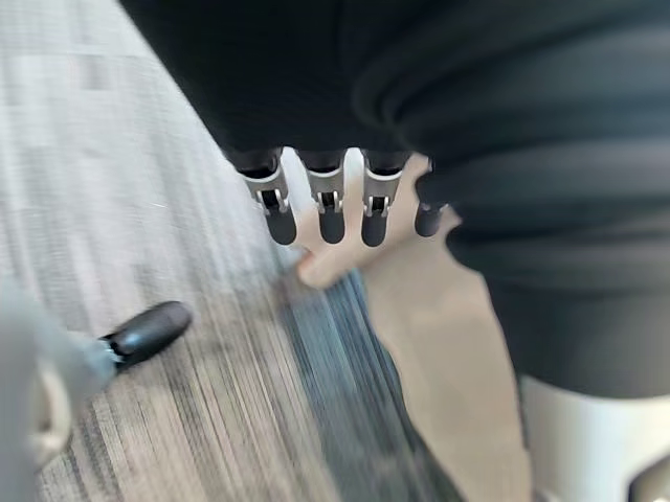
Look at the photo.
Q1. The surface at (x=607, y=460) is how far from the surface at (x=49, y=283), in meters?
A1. about 0.699 m

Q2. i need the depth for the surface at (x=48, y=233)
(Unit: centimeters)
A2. about 53.1 cm

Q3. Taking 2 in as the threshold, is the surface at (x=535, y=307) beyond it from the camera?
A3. yes

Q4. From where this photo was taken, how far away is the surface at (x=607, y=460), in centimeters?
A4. about 7.7 cm

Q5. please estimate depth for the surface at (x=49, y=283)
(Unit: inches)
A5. about 20.3 in

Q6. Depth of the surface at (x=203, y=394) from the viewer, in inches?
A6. about 22.3 in

